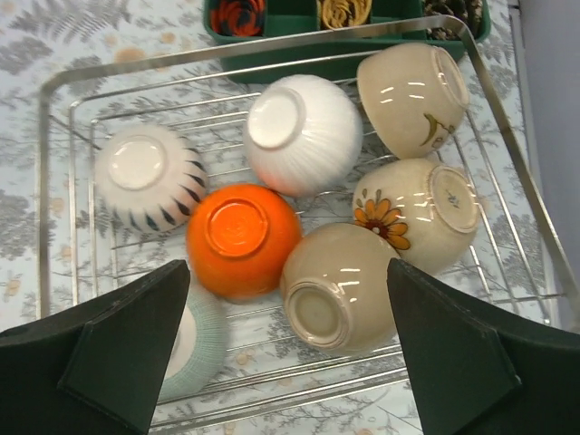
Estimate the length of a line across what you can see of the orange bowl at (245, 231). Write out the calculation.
Physical size ≈ 10.8 cm
Edges: (215, 293), (265, 187)
Apparent size = √((265 − 215)² + (293 − 187)²) = 117 px
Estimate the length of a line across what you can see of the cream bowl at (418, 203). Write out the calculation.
Physical size ≈ 10.0 cm
Edges: (373, 171), (469, 243)
Apparent size = √((469 − 373)² + (243 − 171)²) = 120 px
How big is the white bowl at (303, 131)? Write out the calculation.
Physical size ≈ 10.7 cm
Edges: (260, 178), (344, 93)
Apparent size = √((344 − 260)² + (178 − 93)²) = 120 px
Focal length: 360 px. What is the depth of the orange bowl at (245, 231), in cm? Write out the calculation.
Depth = focal length × physical size ÷ apparent size = 360 × 10.8 ÷ 117 = 33.2 cm
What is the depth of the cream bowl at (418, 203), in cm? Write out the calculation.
Depth = focal length × physical size ÷ apparent size = 360 × 10.0 ÷ 120 = 30.0 cm
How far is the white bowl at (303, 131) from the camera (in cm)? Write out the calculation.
Depth = focal length × physical size ÷ apparent size = 360 × 10.7 ÷ 120 = 32.1 cm
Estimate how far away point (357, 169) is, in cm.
41.5
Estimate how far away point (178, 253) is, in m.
0.383
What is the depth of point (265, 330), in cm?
36.3
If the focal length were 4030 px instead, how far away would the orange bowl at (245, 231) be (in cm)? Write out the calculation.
Depth = focal length × physical size ÷ apparent size = 4030 × 10.8 ÷ 117 = 372.0 cm
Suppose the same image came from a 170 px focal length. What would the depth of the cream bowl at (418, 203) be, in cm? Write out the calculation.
Depth = focal length × physical size ÷ apparent size = 170 × 10.0 ÷ 120 = 14.2 cm
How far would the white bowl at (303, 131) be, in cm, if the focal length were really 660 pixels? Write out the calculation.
Depth = focal length × physical size ÷ apparent size = 660 × 10.7 ÷ 120 = 58.8 cm
